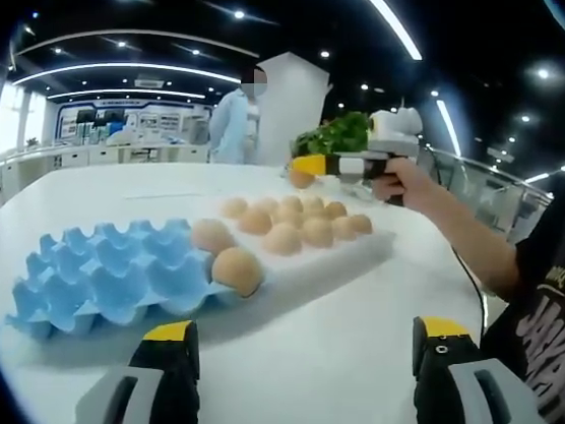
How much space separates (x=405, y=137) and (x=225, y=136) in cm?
163.1

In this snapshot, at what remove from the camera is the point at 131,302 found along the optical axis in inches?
4.31

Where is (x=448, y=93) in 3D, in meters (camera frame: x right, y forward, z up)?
(2.963, 2.613, 2.274)

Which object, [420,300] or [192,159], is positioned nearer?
[420,300]

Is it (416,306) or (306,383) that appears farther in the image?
(416,306)

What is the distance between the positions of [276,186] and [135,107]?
6.365 metres

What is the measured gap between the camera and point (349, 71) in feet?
11.091

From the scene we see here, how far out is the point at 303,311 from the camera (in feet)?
0.556

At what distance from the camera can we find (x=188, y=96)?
195.50 inches

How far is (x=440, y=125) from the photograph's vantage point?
3.656 m

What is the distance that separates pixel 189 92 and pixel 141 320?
20.825ft

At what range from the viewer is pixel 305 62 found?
3194 mm

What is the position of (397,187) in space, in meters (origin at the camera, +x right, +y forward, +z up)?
(0.177, 0.298, 0.040)

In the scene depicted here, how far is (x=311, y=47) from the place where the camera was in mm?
3006

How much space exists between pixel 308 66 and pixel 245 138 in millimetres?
2653

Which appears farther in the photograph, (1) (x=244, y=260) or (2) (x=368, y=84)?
(2) (x=368, y=84)

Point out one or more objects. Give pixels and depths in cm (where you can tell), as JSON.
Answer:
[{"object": "white tray", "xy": [379, 241], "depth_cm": 28.7}, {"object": "green plant", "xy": [335, 134], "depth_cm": 77.7}, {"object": "blue egg tray", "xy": [100, 275]}]

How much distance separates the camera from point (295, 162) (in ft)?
0.936
